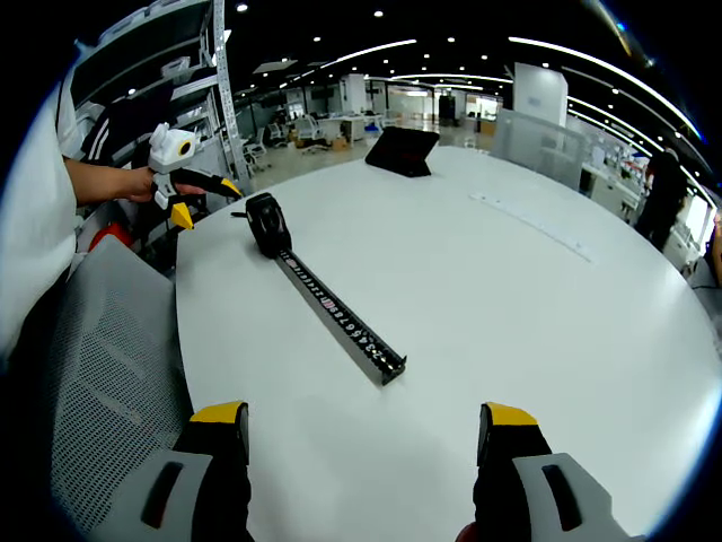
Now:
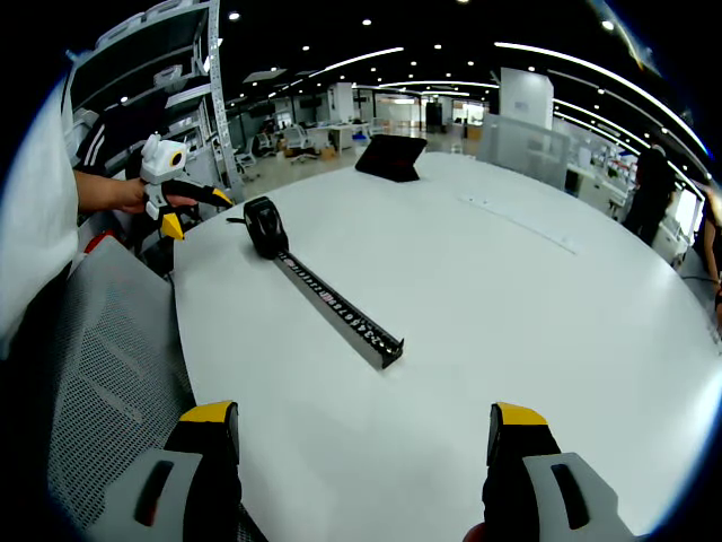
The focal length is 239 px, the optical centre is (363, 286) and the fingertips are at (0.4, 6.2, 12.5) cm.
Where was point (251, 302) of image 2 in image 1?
[251, 304]
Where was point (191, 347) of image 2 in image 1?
[189, 349]
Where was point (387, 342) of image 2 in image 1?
[389, 358]
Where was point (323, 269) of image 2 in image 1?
[325, 271]
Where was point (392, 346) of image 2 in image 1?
[393, 362]
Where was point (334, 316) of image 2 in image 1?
[335, 325]
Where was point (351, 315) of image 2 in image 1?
[352, 325]
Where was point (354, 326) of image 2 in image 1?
[355, 338]
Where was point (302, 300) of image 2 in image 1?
[304, 304]
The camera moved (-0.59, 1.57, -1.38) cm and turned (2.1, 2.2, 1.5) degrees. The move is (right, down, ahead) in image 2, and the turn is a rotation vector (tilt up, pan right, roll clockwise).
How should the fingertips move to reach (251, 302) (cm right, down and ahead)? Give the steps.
Same point in image 1: (251, 304)
Lens distortion: too large to triangulate
Estimated depth: about 27.2 cm
Right of the camera: about -13.9 cm
Down from the camera: about 1.9 cm
Offset = (right, down, depth) - fingertips = (-13.9, 1.9, 27.2) - (0.4, 6.2, 12.5) = (-14.3, -4.3, 14.7) cm
Between the fingers? no
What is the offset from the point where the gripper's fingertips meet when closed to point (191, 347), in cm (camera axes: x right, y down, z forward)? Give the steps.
Same point in image 1: (189, 349)
Lens distortion: too large to triangulate
Estimated depth: about 22.0 cm
Right of the camera: about -20.2 cm
Down from the camera: about 7.0 cm
Offset = (right, down, depth) - fingertips = (-20.2, 7.0, 22.0) - (0.4, 6.2, 12.5) = (-20.6, 0.8, 9.5) cm
Between the fingers? no
